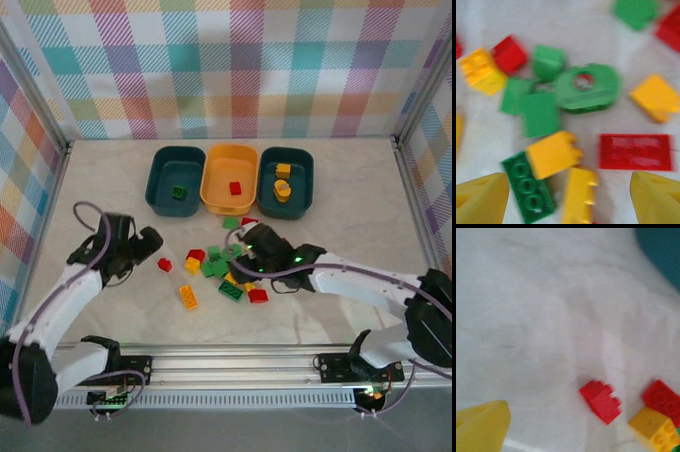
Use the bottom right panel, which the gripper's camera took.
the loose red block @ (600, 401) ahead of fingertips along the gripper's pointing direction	5 centimetres
